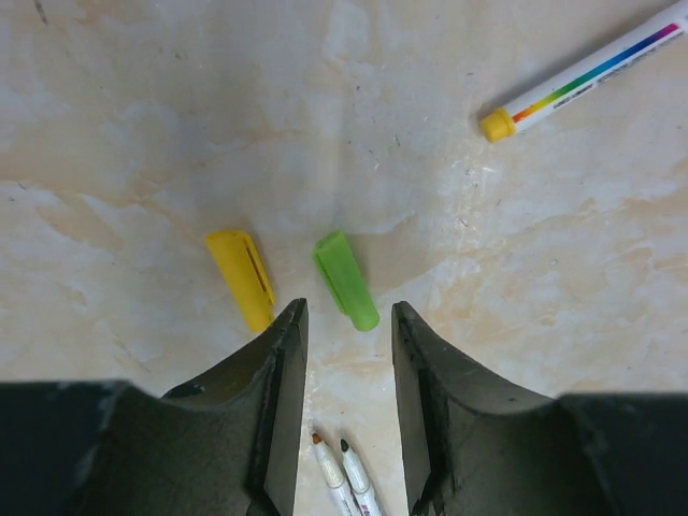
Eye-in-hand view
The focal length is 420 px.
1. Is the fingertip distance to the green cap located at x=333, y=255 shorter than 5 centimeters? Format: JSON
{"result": true}
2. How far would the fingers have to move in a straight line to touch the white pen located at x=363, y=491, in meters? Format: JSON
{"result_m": 0.117}
